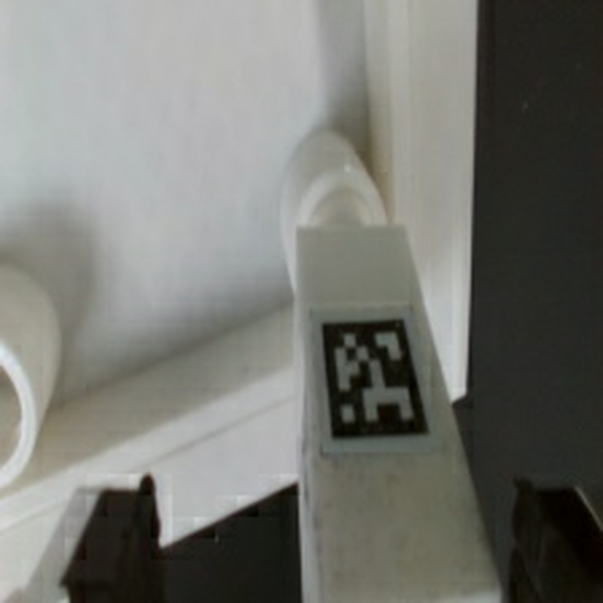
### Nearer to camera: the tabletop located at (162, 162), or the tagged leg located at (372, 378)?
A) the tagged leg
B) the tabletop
A

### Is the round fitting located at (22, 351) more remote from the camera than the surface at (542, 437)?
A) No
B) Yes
A

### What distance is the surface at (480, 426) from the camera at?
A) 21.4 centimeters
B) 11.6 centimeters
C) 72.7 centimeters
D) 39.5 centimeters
A

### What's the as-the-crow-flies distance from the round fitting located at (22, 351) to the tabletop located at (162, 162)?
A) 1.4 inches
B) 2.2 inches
B

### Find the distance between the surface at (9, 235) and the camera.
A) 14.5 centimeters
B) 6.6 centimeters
A

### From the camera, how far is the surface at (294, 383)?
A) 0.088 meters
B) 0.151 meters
B

